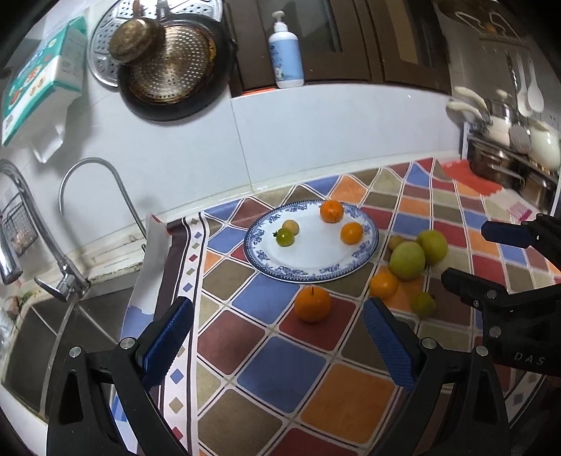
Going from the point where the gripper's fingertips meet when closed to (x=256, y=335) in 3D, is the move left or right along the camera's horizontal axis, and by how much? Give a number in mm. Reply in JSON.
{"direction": "left", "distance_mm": 24}

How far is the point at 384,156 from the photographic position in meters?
0.478

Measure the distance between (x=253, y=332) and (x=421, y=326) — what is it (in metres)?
0.193

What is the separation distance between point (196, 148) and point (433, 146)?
65.6 cm

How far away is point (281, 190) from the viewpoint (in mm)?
441

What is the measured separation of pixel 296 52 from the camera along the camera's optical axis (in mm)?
315

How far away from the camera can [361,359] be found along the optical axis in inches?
7.04

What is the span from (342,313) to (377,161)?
15.99 inches

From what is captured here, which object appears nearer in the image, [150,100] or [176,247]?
[150,100]

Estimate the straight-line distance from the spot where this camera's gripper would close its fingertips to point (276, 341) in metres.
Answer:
0.116

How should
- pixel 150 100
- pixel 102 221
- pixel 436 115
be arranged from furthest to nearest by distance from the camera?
pixel 436 115 → pixel 102 221 → pixel 150 100

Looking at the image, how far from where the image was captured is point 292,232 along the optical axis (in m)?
0.348

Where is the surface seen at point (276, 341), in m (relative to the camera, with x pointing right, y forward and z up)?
(-0.002, 0.217, -0.113)

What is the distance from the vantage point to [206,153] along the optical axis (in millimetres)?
388

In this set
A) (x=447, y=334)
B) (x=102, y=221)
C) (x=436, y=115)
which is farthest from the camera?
(x=436, y=115)

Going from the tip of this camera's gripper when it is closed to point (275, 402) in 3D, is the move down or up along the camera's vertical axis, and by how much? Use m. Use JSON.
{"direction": "down", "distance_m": 0.120}

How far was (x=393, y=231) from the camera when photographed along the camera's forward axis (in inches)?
12.91

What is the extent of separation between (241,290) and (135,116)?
384 mm

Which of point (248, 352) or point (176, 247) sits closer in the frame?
point (248, 352)

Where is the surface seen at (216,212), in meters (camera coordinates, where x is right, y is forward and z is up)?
(-0.126, 0.426, 0.052)

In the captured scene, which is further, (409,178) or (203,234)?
(409,178)

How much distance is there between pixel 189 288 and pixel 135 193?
259 mm

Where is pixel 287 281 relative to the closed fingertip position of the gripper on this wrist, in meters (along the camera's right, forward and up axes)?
(0.013, 0.139, -0.020)

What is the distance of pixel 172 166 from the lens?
15.08 inches

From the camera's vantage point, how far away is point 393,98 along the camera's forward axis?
1.287ft

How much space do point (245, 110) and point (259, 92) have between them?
4.6cm

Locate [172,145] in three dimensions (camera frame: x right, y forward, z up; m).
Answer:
(-0.207, 0.360, 0.183)
